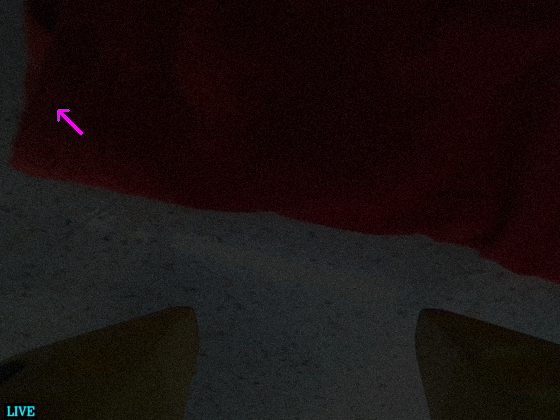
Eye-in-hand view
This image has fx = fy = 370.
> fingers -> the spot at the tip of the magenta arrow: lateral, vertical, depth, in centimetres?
6.1 left, then 5.1 up, then 2.0 forward
